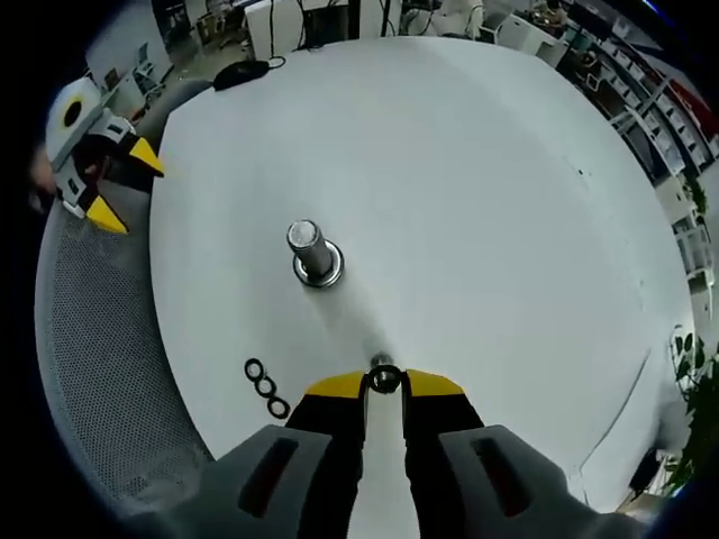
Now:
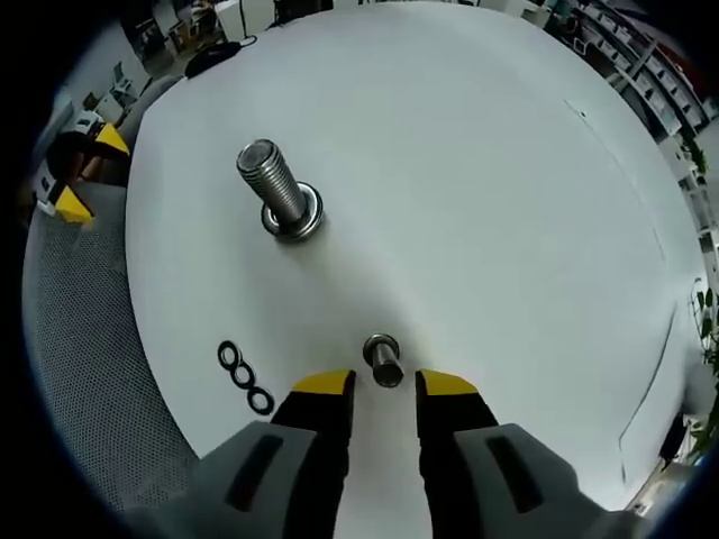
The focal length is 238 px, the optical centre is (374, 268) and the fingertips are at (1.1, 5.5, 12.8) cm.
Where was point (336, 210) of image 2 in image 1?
[352, 256]
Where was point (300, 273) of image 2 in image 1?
[321, 314]
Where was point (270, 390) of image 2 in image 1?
[288, 400]
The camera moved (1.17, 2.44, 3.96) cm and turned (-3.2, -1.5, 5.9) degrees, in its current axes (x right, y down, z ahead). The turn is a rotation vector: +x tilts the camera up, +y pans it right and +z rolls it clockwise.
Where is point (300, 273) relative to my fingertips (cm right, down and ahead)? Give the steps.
Match in image 1: (321, 314)
Lens distortion: small
With the camera's turn undone = (321, 314) rotated by (3.2, 1.5, -5.9) degrees = (332, 305)
Disparity in x = 332 - 300 = 32 px
Pixels from centre = 332 - 374 = -42 px
Depth = (focal length × move right - pixels from centre × move ahead) / disparity = (238 × 1.17 - (-42) × 3.96) / 32 = (278.46 - (-166.32)) / 32 = 444.78 / 32 = 13.9 cm
Right of the camera ≈ -4.5 cm
Down from the camera ≈ 0.3 cm
Offset = (right, down, depth) - fingertips = (-4.5, 0.3, 13.9) - (1.1, 5.5, 12.8) = (-5.6, -5.2, 1.1) cm
Is that point where the fingertips would close? no
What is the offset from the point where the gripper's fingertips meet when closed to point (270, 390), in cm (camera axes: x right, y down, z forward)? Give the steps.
Match in image 1: (288, 400)
Lens distortion: too large to triangulate
Depth ≈ 12.1 cm
Right of the camera ≈ -6.3 cm
Down from the camera ≈ 7.4 cm
Offset = (right, down, depth) - fingertips = (-6.3, 7.4, 12.1) - (1.1, 5.5, 12.8) = (-7.4, 1.9, -0.7) cm
Is that point where the fingertips would close? no
